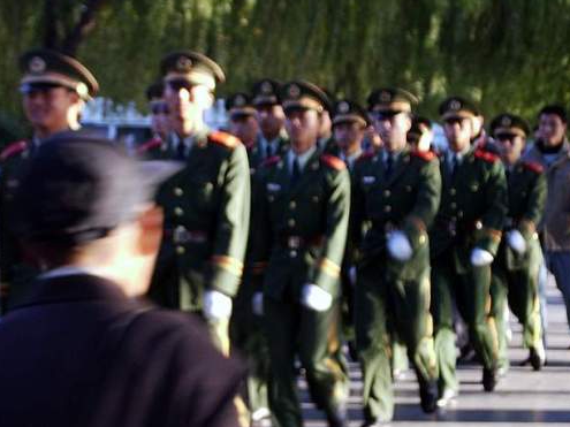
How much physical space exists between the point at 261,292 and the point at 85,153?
847cm

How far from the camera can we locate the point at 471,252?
15.4 meters

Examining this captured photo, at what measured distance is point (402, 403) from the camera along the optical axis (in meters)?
15.1

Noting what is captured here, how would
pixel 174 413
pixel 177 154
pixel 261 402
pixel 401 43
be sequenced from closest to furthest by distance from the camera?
1. pixel 174 413
2. pixel 177 154
3. pixel 261 402
4. pixel 401 43

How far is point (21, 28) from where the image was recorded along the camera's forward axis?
21.0 metres

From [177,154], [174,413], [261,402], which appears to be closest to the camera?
[174,413]

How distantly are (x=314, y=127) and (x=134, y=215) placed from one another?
8937 mm

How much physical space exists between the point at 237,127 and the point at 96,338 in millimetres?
14178

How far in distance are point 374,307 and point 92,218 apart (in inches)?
400

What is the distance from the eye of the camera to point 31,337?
3.48 m

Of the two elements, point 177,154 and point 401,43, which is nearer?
point 177,154

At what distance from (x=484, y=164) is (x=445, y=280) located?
936 millimetres

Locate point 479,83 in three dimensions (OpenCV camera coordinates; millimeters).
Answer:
(1943, -1299, 24277)

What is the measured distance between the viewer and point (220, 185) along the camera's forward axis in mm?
10314

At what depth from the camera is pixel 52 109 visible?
32.3 ft

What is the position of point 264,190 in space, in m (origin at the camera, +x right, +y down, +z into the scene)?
(-0.11, -0.12, 12.44)

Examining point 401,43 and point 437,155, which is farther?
point 401,43

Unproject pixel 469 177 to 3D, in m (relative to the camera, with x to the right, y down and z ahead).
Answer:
(1.21, -0.23, 15.93)

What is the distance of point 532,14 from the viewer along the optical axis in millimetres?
23315

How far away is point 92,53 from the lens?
846 inches

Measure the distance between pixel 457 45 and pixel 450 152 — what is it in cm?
732

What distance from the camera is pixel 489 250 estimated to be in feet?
49.9

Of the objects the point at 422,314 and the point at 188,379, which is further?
the point at 422,314
